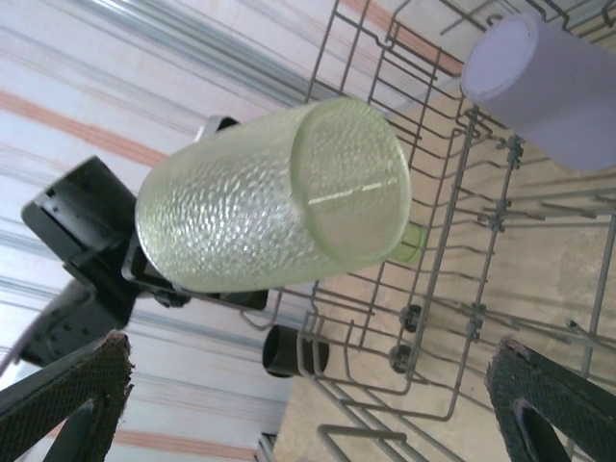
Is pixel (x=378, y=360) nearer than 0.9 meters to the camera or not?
yes
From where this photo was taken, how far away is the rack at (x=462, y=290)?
44.2 centimeters
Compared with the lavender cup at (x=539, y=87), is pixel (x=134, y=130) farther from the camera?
yes
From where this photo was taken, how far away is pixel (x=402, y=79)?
69.3 centimeters
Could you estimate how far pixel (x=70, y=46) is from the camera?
68.7 centimeters
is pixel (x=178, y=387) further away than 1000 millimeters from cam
no
